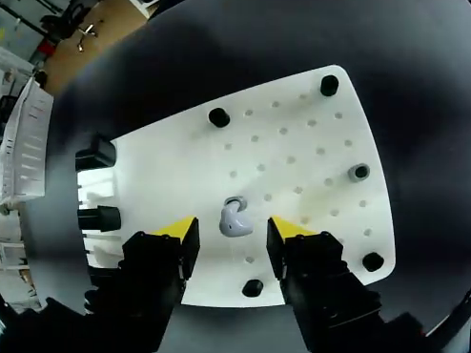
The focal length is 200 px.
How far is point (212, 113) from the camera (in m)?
0.137
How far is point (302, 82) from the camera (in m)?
0.136
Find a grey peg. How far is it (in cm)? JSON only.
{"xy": [358, 173], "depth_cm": 10.5}
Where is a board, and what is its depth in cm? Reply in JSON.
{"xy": [278, 144], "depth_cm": 13.1}
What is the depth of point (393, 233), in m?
0.096
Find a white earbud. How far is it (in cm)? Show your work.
Location: (234, 218)
Opposite edges: (220, 217), (248, 217)
Size in pixels = 248 - 220 = 28 px
Physical size ~ 1.5 cm
Depth = focal length * physical size / size in pixels = 200 * 1.5 / 28 = 10.7 cm
